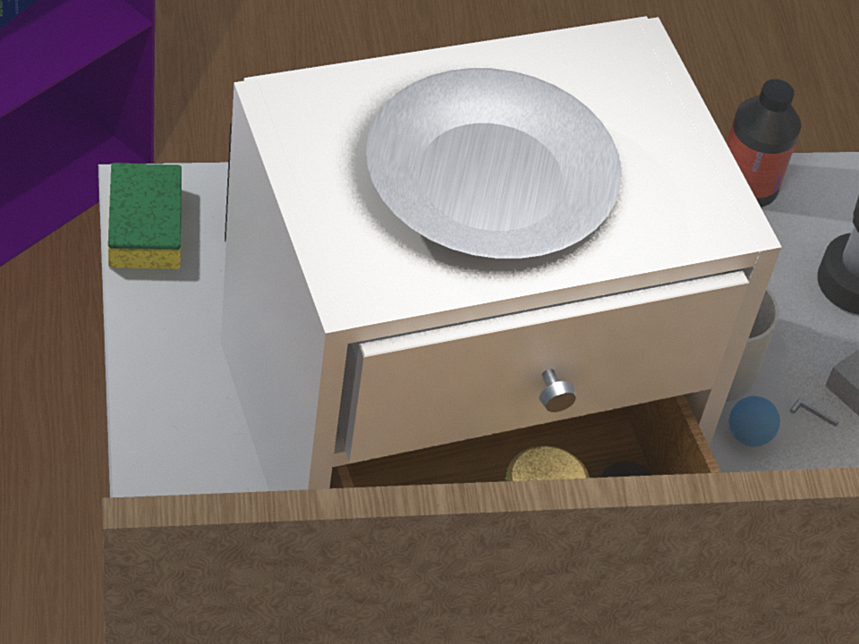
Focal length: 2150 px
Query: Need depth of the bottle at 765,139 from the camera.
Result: About 6.6 feet
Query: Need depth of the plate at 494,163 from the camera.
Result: About 5.3 feet
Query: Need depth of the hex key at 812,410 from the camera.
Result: About 6.3 feet
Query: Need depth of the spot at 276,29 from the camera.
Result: About 11.3 feet
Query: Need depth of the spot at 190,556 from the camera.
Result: About 3.9 feet
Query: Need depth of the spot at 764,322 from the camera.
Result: About 6.3 feet
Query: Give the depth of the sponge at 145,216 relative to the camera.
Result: About 6.4 feet
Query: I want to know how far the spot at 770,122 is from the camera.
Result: About 6.5 feet
